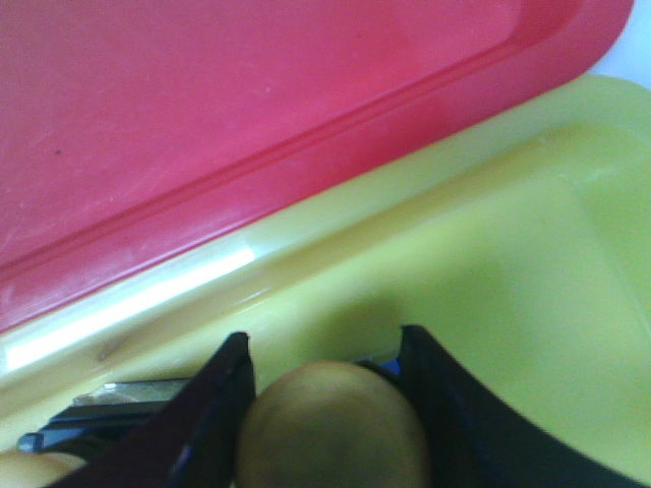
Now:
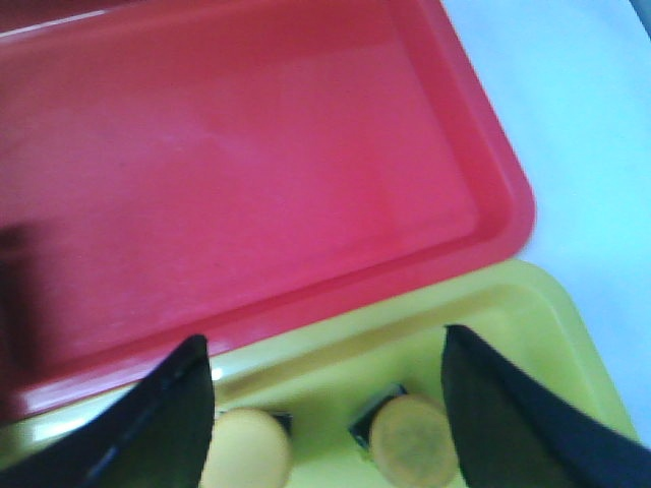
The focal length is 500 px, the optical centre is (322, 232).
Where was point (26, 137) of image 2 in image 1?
out of view
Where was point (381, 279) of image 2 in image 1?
[338, 141]
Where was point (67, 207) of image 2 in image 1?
out of view
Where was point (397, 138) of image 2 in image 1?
out of view
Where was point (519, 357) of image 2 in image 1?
[594, 249]
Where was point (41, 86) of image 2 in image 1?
out of view
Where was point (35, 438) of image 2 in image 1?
out of view
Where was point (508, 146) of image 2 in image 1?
out of view
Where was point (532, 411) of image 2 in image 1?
on the gripper
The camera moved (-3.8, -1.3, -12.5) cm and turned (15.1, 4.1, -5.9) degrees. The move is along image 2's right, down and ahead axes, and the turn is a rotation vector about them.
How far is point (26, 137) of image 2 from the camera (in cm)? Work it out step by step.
Match in image 1: out of view, so can't triangulate
Estimated depth ~ 31.0 cm
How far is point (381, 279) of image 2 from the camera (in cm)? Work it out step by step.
Match in image 1: (338, 141)
Lens distortion: small
Corrected for the turn = (338, 141) rotated by (-15.1, -4.1, 5.9) degrees = (304, 274)
Disparity in x = 304 - 381 = -77 px
Pixels from centre = 304 - 322 = -18 px
Depth = (focal length * move right - pixels from centre * move ahead) / disparity = (500 * (-3.8) - (-18) * (-12.5)) / (-77) = (-1900 - 225) / (-77) = -2125 / (-77) = 27.6 cm
